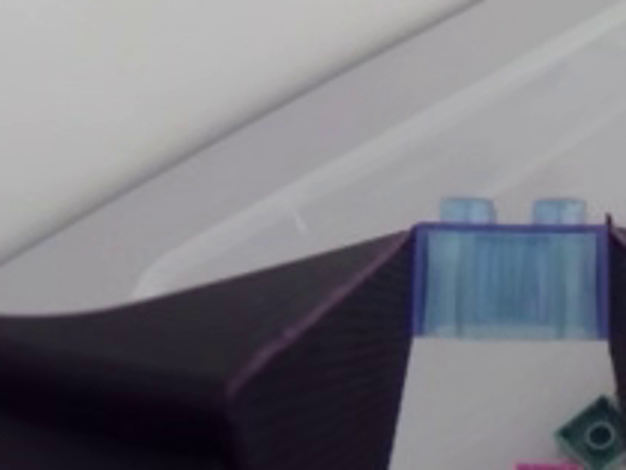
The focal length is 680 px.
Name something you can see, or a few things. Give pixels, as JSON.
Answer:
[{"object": "clear blue duplo brick", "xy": [510, 276]}]

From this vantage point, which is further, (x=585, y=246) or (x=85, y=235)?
(x=85, y=235)

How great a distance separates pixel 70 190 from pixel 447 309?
0.482m

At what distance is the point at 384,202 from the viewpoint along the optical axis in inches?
9.56

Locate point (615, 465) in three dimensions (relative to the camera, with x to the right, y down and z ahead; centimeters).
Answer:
(13.7, 12.0, 29.8)

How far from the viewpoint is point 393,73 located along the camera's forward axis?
0.526m

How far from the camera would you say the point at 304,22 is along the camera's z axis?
516 millimetres

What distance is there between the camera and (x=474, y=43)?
51.6 cm

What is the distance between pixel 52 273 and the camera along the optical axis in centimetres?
51.5

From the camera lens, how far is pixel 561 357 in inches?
13.61

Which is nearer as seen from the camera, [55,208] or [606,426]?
[606,426]

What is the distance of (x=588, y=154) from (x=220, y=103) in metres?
0.337

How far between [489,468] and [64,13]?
38.7 centimetres

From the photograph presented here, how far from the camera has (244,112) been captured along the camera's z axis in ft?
1.802

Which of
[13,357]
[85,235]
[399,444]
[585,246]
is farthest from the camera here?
[85,235]

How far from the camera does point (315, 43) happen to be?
531mm

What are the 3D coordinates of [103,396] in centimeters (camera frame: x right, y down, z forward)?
(-1.7, 1.3, 5.1)

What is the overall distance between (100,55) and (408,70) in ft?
0.790
